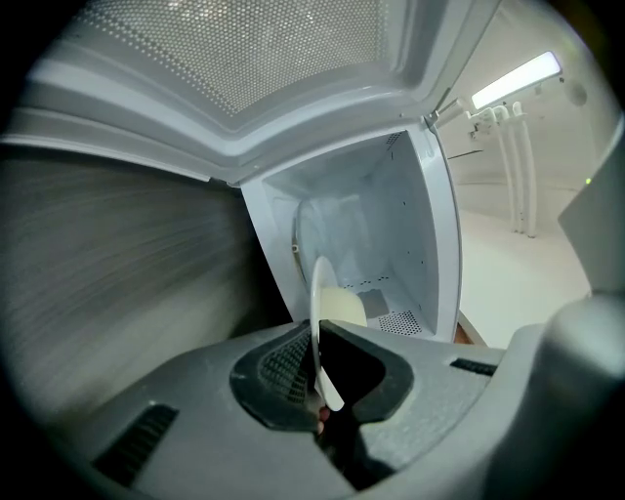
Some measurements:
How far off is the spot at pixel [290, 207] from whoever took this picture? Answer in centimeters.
23.8 cm.
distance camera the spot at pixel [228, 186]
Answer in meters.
0.166 m.
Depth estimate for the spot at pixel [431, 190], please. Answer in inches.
5.1 in.
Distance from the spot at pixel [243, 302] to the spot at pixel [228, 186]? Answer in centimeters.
14.4 cm.
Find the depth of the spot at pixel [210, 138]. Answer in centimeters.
8.5 cm.
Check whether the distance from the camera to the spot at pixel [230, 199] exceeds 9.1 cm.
Yes.
